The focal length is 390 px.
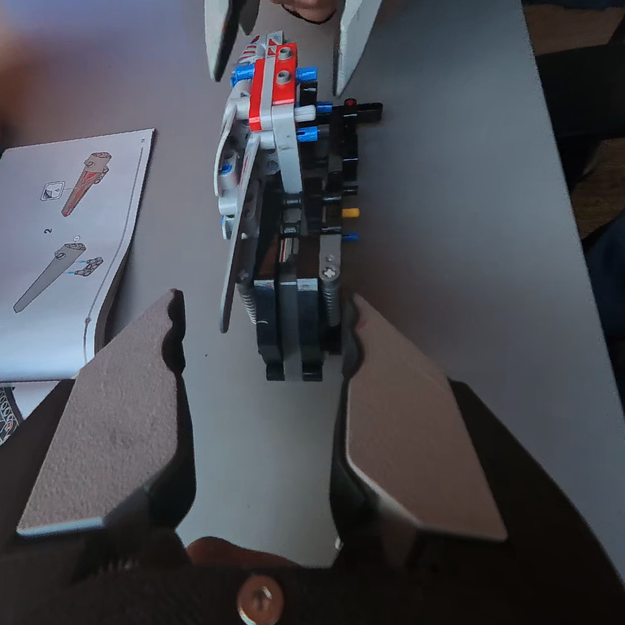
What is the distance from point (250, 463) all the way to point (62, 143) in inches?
10.93

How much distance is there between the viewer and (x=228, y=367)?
0.195m

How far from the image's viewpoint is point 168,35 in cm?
33.2

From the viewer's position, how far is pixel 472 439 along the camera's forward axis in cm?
8.0

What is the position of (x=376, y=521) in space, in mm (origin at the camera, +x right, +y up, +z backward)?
(11, -37, -68)

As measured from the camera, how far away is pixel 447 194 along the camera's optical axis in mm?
236

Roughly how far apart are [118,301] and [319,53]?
237mm

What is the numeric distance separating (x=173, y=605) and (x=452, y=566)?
0.040 meters

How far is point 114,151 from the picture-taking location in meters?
0.272

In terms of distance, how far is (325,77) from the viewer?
0.289 meters

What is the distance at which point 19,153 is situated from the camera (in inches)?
10.99

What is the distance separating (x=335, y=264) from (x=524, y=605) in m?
0.103

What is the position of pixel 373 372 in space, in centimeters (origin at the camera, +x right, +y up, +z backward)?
(1.4, -1.5, -9.6)

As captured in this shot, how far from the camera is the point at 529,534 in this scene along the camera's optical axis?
6.4 cm

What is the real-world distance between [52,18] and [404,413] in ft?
1.635

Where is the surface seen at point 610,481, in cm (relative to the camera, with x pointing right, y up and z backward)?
(11.6, -6.8, -16.7)

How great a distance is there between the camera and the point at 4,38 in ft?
1.170

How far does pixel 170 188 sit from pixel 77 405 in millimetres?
209
